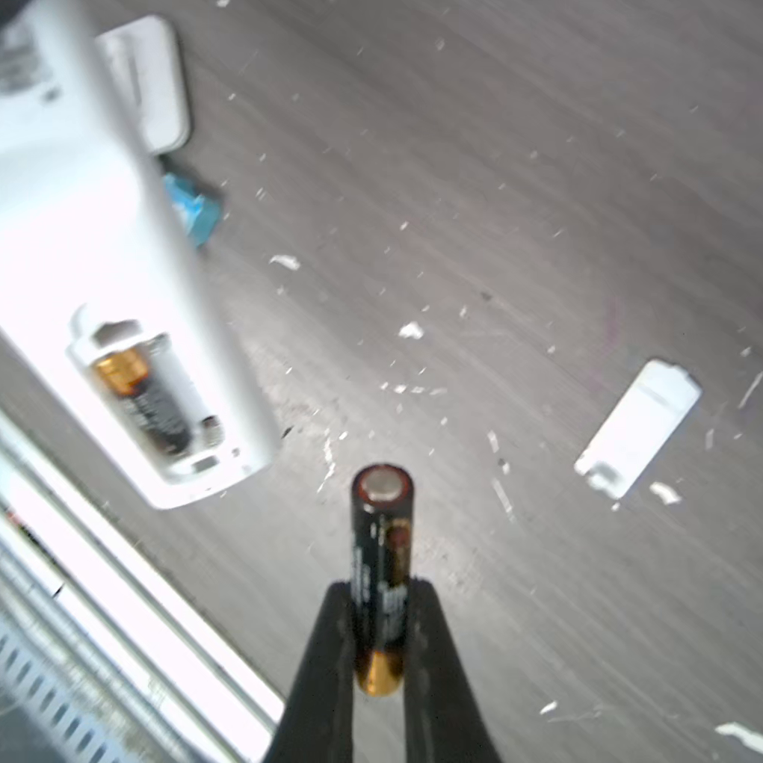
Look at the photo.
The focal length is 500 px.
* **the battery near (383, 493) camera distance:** 3 in.
